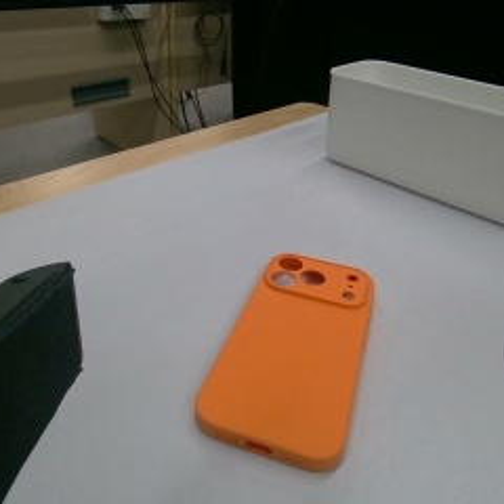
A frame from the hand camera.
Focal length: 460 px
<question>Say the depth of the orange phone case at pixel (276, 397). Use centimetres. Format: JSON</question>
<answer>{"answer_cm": 22.8}</answer>
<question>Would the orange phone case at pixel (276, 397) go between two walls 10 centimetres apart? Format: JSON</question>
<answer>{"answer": true}</answer>
